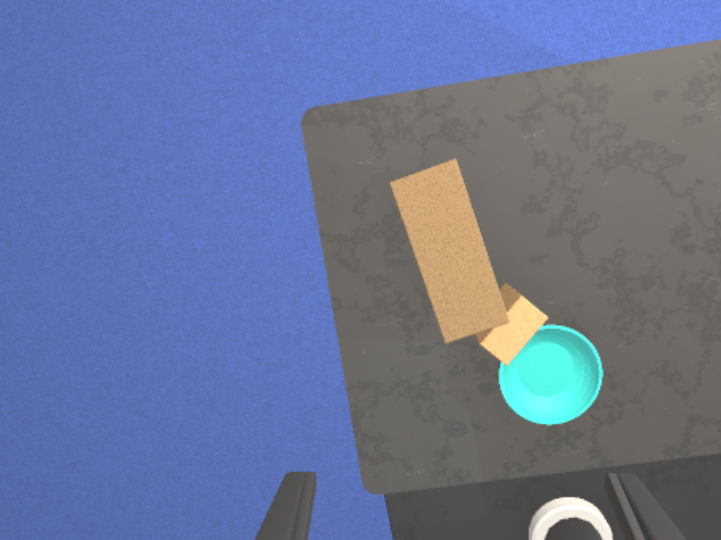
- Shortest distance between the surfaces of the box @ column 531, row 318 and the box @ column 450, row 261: 0.5 cm
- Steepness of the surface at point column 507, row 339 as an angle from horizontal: 0 deg
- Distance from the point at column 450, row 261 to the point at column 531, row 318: 10.9 cm
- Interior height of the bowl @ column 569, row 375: 2.5 cm
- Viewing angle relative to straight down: 8 deg
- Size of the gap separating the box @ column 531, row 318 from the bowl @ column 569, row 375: 1.0 cm
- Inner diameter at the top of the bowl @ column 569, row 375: 10.1 cm
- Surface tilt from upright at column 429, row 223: 90 deg
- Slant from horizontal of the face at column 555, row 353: 1 deg
